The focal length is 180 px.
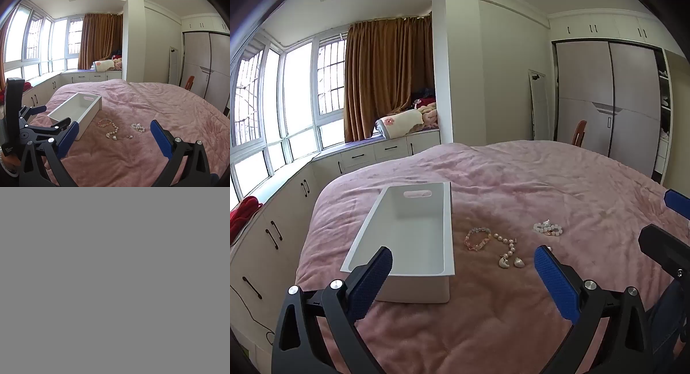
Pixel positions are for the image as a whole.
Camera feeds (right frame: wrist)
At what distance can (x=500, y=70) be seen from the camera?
1597 millimetres

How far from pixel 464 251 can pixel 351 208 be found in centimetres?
41.9

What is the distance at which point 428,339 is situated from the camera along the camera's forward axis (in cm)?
21.0

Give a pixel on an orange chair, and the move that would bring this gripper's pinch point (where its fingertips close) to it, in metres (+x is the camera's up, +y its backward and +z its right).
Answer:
(579, 133), offset (0.674, -1.239, 1.148)

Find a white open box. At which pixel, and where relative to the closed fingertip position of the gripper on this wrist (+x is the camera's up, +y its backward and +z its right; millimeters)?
(413, 230), offset (-49, -324, -127)

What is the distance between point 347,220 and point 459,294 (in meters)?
0.412

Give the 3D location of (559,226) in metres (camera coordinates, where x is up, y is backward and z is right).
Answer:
(-0.071, -0.399, 0.249)

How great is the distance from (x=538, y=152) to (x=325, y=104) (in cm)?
259.9

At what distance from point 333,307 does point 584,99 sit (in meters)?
2.768

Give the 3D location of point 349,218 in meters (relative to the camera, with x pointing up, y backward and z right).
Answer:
(-0.065, -0.475, -0.358)

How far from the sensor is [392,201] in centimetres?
47.1

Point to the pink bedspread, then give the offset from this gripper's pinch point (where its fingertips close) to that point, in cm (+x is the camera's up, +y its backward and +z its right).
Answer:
(517, 184), offset (8.2, -43.0, 18.5)

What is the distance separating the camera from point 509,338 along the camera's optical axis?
205 millimetres

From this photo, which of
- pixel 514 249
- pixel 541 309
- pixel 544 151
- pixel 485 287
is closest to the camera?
pixel 541 309

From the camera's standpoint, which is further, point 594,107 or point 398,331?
point 594,107

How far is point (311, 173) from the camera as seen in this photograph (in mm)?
1249

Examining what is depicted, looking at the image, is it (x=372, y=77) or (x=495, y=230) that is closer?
(x=495, y=230)

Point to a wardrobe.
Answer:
(609,100)

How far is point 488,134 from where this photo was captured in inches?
73.98

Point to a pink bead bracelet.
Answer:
[477,239]

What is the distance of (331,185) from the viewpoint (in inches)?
27.36

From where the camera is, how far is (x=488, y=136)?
1.889 meters

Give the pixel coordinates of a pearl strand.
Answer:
[511, 241]
